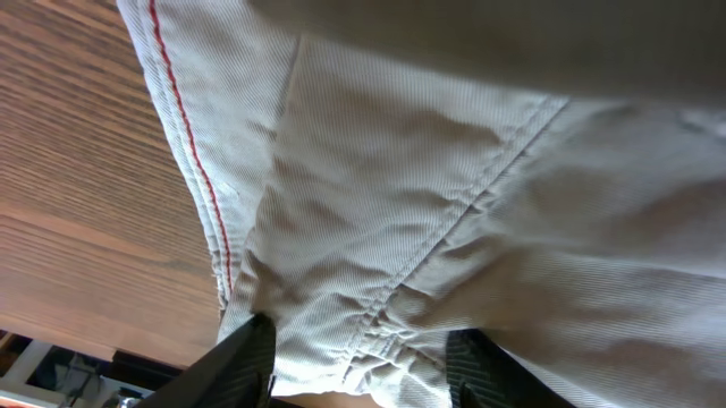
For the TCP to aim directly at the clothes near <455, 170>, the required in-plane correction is two centimetres right and five centimetres up.
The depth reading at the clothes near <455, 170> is seven centimetres.
